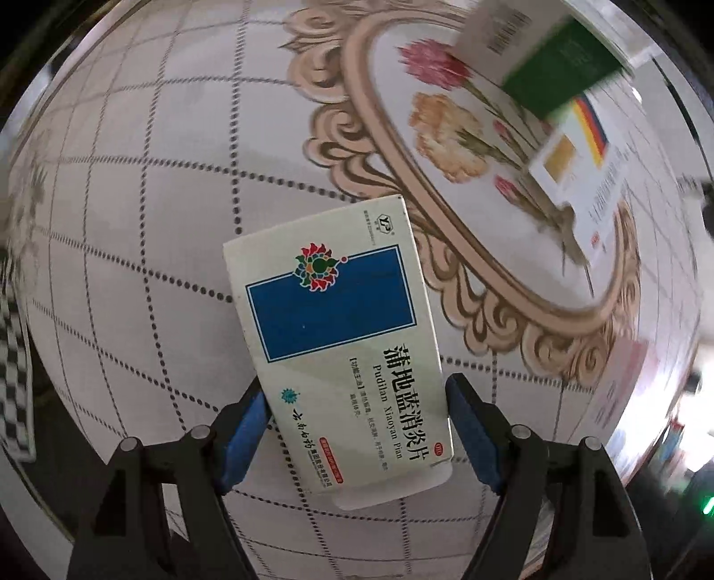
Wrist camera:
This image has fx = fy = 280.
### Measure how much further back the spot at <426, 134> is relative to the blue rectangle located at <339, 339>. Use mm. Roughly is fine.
45 millimetres

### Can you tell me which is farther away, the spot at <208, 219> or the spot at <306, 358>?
the spot at <208, 219>

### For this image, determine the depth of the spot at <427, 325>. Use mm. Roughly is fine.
95 millimetres

